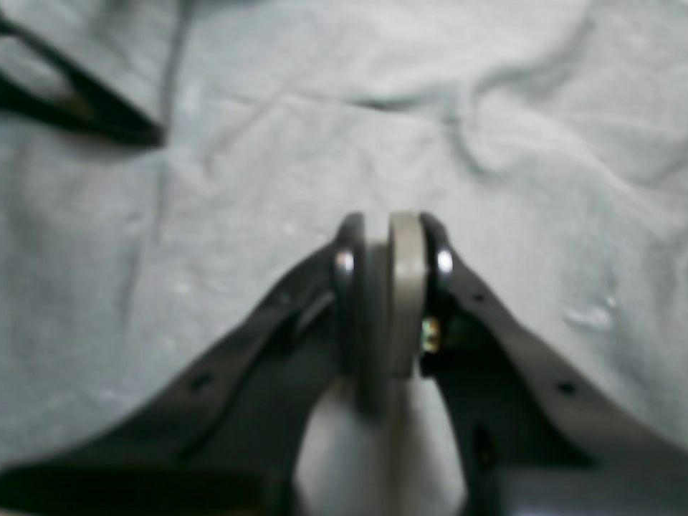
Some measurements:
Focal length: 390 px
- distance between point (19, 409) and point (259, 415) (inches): 3.9
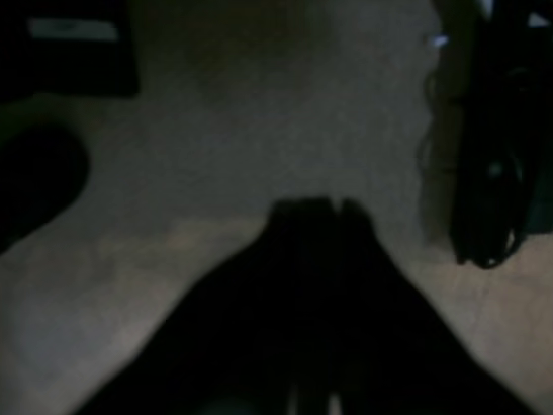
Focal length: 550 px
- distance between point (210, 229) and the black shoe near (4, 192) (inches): 10.1
